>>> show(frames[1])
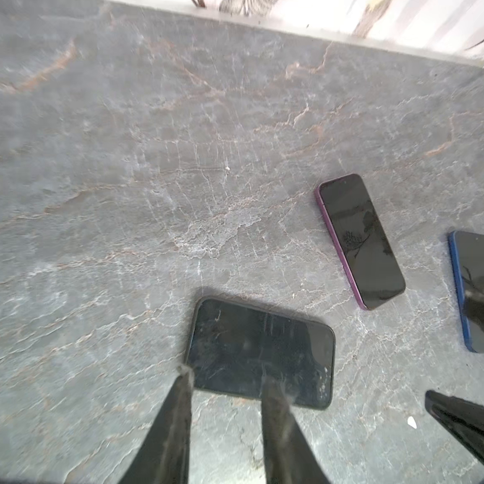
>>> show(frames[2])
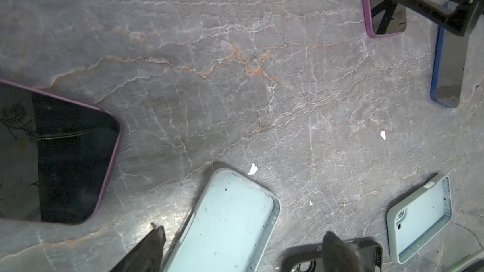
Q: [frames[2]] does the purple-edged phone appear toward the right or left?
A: left
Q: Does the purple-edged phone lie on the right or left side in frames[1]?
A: right
